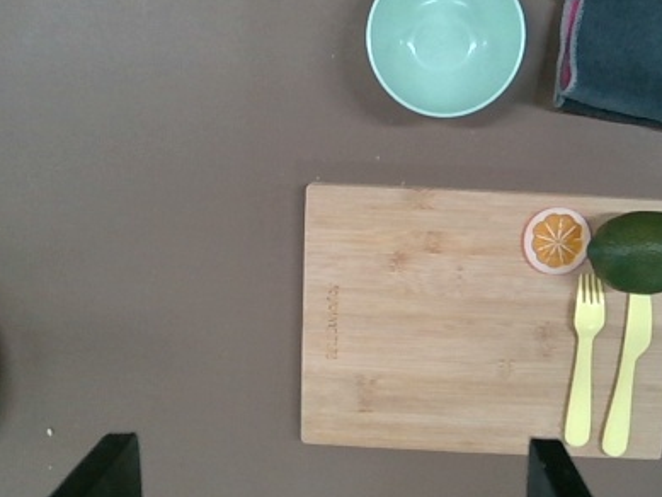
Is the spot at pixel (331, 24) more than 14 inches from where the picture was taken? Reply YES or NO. YES
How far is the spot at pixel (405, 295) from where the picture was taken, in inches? ~22.5 inches
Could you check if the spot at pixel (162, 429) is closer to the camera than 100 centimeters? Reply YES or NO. YES
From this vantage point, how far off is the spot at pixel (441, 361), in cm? ~58.2 centimeters
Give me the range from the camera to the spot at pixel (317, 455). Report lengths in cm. ~62.9 centimeters
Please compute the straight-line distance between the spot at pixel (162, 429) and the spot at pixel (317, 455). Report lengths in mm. ~147 millimeters
